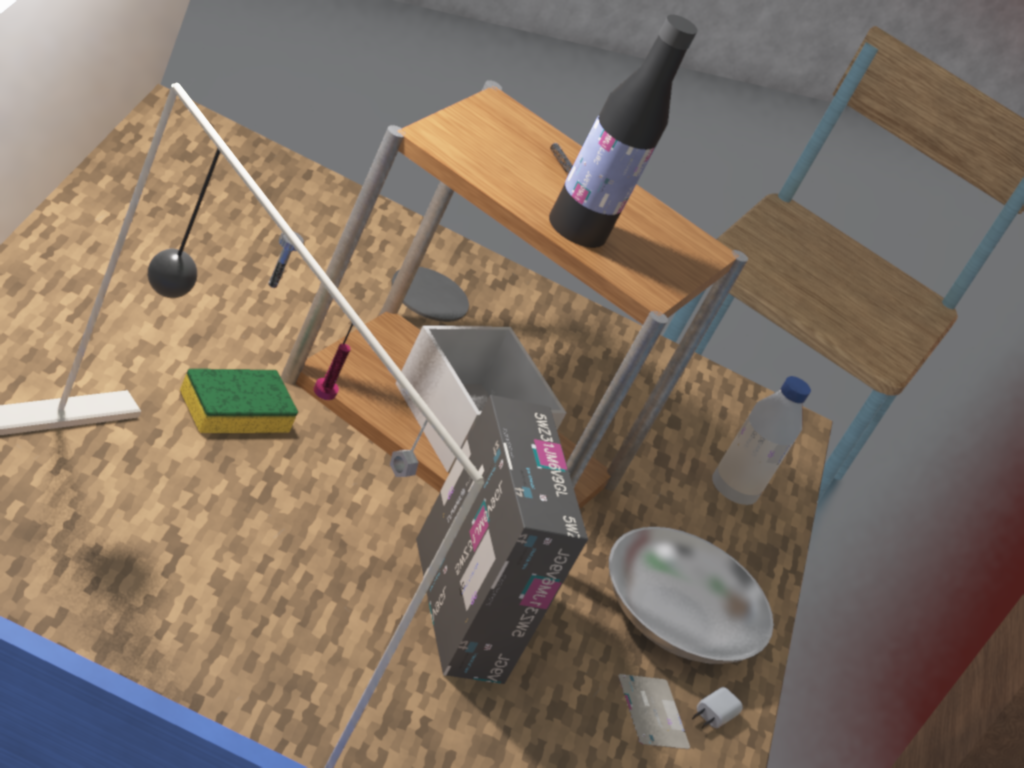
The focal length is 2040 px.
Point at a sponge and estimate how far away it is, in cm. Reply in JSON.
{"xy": [238, 401], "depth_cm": 201.0}
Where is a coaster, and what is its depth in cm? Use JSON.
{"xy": [435, 296], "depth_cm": 233.9}
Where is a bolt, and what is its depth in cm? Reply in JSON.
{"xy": [282, 259], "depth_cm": 164.1}
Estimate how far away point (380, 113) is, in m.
4.59
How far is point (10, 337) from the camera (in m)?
1.99
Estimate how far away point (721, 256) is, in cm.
200.8
